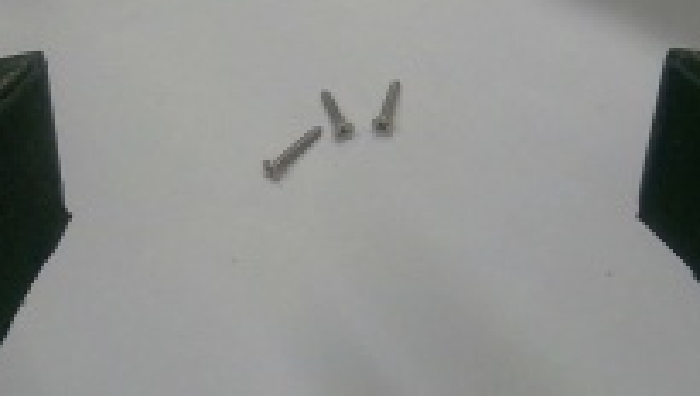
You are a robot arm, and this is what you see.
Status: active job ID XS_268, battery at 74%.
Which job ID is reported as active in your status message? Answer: The active job ID is XS_268.
Next, the distance between the spot at [128, 110] and the screws at pixel [343, 128]. (Unit: centimeters) Number only. Answer: 8.3
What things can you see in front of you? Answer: I can see three small metal screws on a pale surface, with my two dark gripper fingers at the sides.
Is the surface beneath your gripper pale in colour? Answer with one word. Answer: Yes
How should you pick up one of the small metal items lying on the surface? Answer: I should close my fingers slowly and low to the surface across its shaft, picking it up alone without knocking the others.
What's the camera's distance to the screws at pixel [343, 128] in centimeters? Number only. Answer: 24.1
